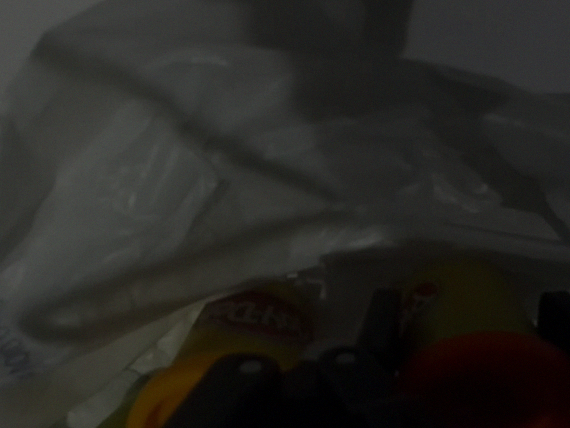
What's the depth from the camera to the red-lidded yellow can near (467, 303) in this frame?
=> 14.4 cm
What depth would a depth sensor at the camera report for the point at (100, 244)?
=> 14.7 cm
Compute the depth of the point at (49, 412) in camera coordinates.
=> 18.4 cm
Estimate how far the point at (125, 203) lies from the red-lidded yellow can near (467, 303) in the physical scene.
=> 8.4 cm
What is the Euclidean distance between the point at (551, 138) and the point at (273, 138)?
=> 7.1 cm
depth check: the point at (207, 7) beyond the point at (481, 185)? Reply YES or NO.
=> NO
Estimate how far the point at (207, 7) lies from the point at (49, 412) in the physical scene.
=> 12.5 cm
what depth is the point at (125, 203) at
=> 14.3 cm
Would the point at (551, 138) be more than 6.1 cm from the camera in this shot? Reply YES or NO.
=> YES
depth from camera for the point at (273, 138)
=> 14.3 cm
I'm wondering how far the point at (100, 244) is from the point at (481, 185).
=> 9.6 cm
